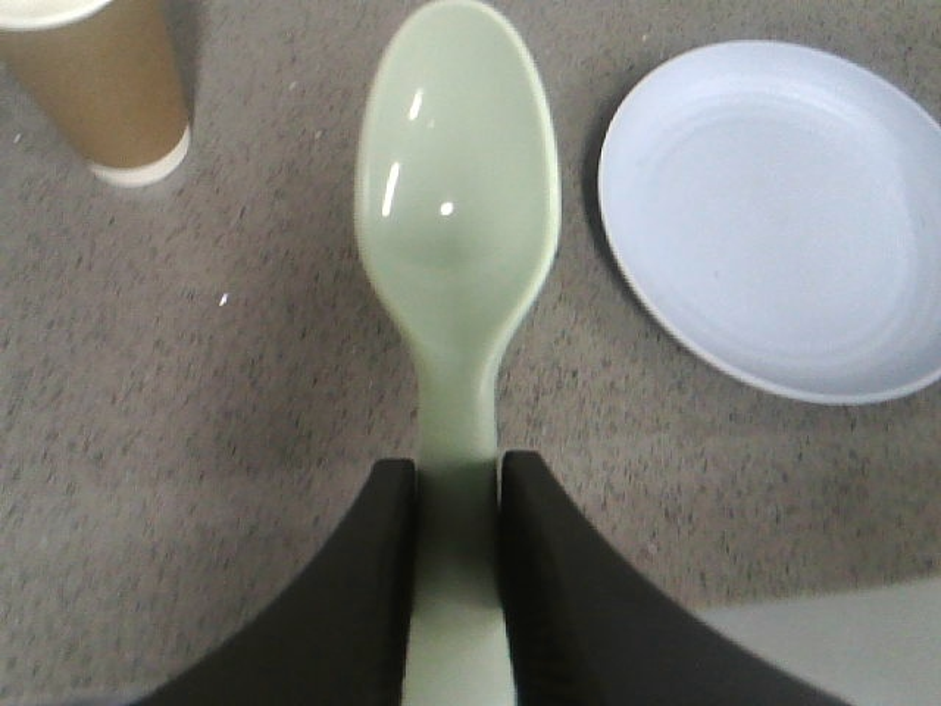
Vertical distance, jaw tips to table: 0.23m.
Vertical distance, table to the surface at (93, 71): 0.09m.
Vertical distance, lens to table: 0.35m.
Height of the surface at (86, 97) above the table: 0.08m.
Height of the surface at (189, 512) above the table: 0.00m.
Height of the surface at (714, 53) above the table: 0.03m.
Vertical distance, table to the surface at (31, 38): 0.12m.
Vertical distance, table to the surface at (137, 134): 0.04m.
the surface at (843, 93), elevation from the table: 0.02m.
